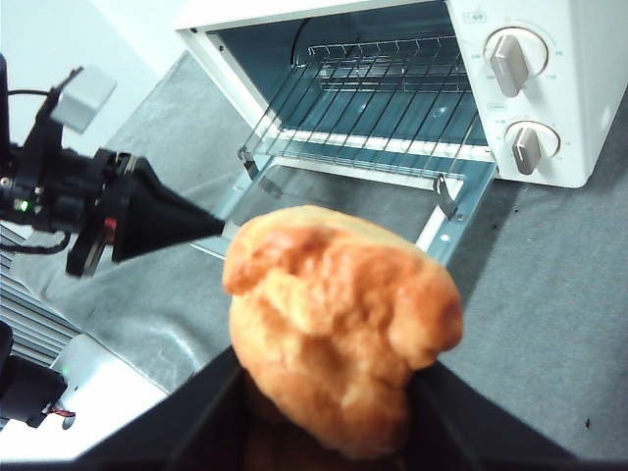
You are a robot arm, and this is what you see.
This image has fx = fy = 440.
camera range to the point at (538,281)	338 mm.
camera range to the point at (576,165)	316 mm.
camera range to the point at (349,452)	80 mm.
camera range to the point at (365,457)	82 mm.
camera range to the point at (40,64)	1228 mm.
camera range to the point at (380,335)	82 mm.
